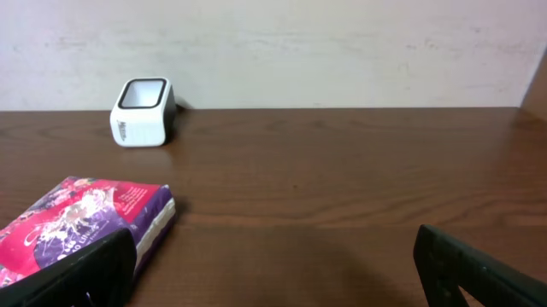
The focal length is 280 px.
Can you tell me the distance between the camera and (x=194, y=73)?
21.74 inches

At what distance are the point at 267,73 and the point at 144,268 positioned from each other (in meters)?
0.403

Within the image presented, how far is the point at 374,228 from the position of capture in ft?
1.034

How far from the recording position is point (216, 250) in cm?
29.4

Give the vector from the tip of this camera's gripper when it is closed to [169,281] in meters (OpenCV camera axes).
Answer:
(-0.097, 0.090, 0.170)

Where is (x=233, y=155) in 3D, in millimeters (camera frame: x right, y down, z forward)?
(-60, 5, 448)

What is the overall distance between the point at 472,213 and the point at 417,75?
31.3 cm

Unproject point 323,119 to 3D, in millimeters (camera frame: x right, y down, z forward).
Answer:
(105, -65, 553)

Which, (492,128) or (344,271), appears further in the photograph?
(492,128)

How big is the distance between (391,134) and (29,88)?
0.735 meters

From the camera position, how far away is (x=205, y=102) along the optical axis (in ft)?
1.913

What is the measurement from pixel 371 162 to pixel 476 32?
1.082 ft

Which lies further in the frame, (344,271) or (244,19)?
(244,19)

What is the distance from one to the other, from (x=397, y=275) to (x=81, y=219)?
0.299 meters

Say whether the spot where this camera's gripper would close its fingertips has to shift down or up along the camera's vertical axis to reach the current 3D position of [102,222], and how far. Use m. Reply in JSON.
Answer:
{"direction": "down", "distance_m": 0.028}

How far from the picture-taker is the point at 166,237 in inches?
12.22

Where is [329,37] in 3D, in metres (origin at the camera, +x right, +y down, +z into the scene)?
(0.108, -0.212, 0.510)

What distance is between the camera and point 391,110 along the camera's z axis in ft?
1.935

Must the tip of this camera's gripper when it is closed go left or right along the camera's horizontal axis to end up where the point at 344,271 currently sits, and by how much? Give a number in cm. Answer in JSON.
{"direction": "right", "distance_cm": 7.1}

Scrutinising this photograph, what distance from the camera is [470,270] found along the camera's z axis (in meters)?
0.069

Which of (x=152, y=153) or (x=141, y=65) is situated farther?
(x=141, y=65)

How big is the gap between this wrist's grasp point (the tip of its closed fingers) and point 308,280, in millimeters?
190

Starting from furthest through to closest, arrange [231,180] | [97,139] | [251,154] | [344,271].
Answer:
[97,139] → [251,154] → [231,180] → [344,271]

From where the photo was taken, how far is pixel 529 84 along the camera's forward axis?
0.550 metres

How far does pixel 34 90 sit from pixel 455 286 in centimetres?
76.2

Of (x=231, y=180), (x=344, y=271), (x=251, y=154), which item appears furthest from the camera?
(x=251, y=154)

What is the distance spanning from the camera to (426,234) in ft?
0.292
